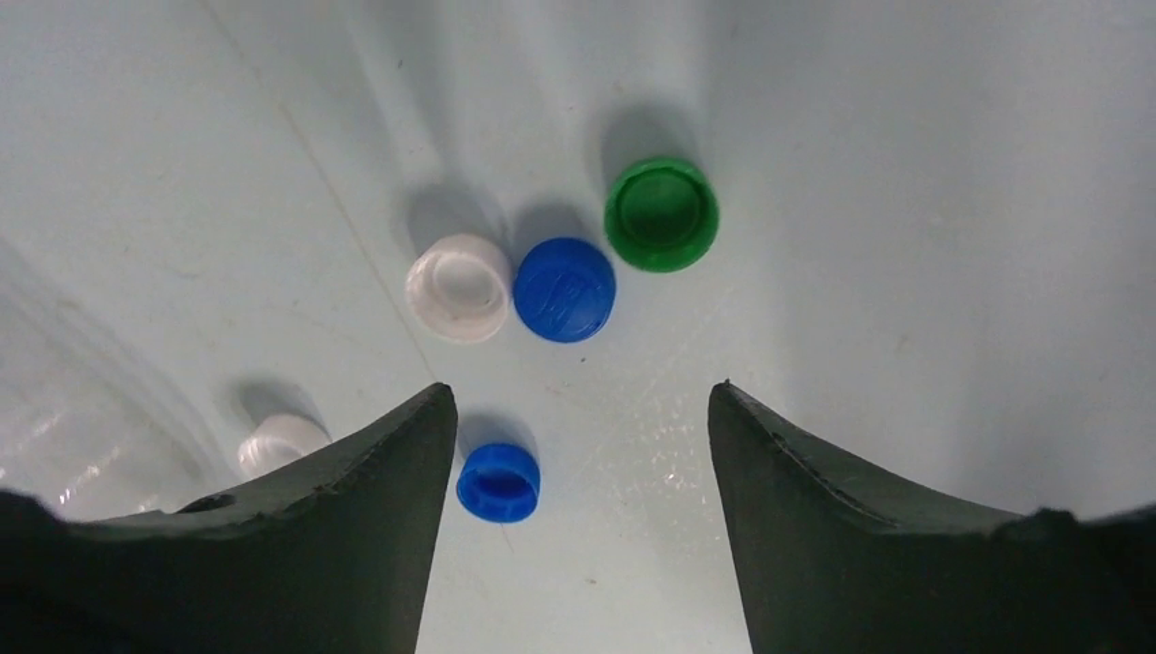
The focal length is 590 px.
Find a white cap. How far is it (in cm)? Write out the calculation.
Position in the image: (460, 275)
Edge pixels: (431, 330), (495, 245)
Size in the image = √((495 - 431)² + (330 - 245)²) = 106 px
True size ≈ 3.4 cm
Distance from the camera = focal length · true size / size in the image = 590 · 3.4 / 106 = 18.9 cm
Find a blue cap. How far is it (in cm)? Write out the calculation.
Position in the image: (563, 282)
Edge pixels: (548, 339), (581, 240)
Size in the image = √((581 - 548)² + (339 - 240)²) = 104 px
True size ≈ 3.1 cm
Distance from the camera = focal length · true size / size in the image = 590 · 3.1 / 104 = 17.6 cm
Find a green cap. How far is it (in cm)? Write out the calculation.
Position in the image: (660, 205)
Edge pixels: (661, 157), (661, 271)
Size in the image = 271 - 157 = 114 px
True size ≈ 3.1 cm
Distance from the camera = focal length · true size / size in the image = 590 · 3.1 / 114 = 16.0 cm
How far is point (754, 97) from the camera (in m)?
0.148
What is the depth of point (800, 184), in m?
0.158
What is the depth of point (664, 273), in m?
0.176
